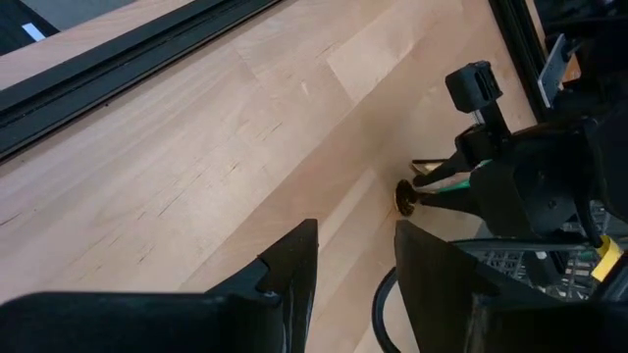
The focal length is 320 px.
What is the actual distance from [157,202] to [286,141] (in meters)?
0.094

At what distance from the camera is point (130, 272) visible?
0.536ft

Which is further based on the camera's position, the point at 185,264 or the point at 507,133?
the point at 507,133

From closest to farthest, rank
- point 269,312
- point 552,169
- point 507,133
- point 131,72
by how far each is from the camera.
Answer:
point 269,312 < point 131,72 < point 552,169 < point 507,133

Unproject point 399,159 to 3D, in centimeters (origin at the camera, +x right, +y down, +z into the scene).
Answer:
(7.9, -2.0, 30.3)

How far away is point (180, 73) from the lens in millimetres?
186

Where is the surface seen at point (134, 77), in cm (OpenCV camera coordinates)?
(-9.4, -5.3, 16.2)

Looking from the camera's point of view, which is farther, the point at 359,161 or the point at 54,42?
the point at 359,161

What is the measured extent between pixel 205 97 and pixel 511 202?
7.77 inches

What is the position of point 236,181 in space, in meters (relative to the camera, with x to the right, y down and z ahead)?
(-0.051, 0.001, 0.203)

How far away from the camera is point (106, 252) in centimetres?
15.8

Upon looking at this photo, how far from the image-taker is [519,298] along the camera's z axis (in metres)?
0.055

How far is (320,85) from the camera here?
0.251 metres

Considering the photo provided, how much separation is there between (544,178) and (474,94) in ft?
0.249

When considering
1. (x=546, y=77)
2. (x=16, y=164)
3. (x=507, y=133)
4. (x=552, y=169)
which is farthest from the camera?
(x=546, y=77)

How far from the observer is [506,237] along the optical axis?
204 mm

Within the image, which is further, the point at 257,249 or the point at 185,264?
the point at 257,249

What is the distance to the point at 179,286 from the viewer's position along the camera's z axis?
17.7 centimetres

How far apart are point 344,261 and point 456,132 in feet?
0.726

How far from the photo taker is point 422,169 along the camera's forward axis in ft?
1.036

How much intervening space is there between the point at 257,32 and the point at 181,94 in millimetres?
74

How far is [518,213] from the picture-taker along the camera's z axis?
0.623ft
